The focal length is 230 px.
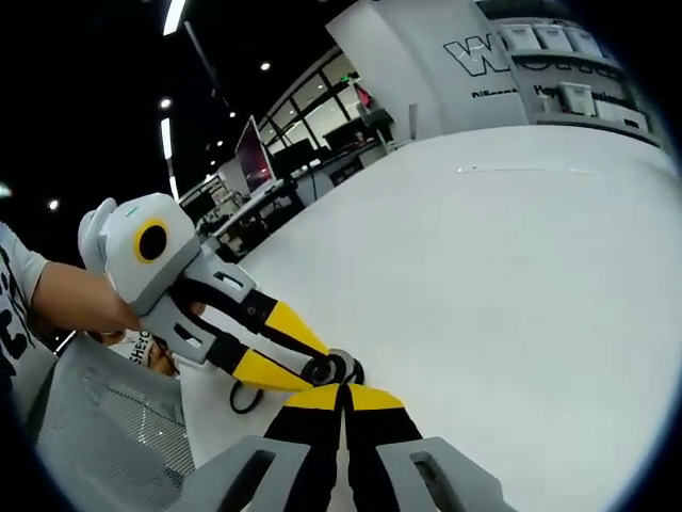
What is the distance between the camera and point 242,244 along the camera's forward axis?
3.591 metres

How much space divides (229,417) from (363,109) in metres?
2.799

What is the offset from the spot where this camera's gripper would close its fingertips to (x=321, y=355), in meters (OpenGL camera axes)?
(-0.020, 0.005, -0.019)

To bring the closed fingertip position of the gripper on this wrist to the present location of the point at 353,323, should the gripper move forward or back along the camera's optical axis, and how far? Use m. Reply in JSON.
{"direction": "forward", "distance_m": 0.066}

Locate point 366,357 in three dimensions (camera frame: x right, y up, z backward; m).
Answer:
(0.016, -0.062, -0.155)

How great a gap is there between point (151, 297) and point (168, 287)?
0.063 feet

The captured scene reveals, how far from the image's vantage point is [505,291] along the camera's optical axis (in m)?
0.136

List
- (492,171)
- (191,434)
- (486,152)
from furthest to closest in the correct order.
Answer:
(486,152)
(492,171)
(191,434)

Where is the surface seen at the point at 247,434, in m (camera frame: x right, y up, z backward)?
(-0.078, -0.131, -0.135)

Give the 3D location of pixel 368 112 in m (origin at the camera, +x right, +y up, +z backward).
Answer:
(0.273, 1.820, -2.086)

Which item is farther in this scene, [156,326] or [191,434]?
[191,434]

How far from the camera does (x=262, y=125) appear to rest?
13.283 feet

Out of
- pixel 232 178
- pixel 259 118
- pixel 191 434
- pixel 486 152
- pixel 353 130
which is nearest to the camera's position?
pixel 191 434

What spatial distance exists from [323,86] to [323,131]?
0.907 metres

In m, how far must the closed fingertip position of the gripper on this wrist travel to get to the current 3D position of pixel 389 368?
0.030

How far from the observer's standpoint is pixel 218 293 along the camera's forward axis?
0.145m

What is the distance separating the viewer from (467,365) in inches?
4.46

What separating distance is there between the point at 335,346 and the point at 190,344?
0.113 m

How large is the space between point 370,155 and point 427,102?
88.1 centimetres

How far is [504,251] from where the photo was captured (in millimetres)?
165

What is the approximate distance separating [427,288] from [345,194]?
473 mm

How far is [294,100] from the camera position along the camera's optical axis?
341.1 cm

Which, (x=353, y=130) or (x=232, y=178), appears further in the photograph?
(x=232, y=178)

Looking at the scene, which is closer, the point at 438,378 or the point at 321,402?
the point at 321,402

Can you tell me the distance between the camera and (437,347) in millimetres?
135

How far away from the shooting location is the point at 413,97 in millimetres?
1676

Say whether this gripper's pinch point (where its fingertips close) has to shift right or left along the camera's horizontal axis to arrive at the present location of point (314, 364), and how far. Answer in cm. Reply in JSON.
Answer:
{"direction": "left", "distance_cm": 2.4}
